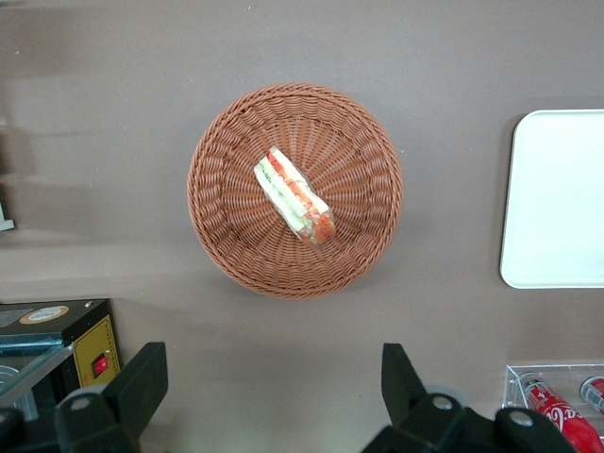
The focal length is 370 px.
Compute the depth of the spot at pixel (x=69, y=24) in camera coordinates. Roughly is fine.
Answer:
508 millimetres
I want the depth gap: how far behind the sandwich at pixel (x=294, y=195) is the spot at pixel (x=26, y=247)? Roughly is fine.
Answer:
130 millimetres
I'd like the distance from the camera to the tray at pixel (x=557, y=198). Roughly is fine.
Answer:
542 millimetres
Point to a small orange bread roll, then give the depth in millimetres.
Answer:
small orange bread roll not visible
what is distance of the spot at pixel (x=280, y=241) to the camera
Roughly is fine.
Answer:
554 millimetres
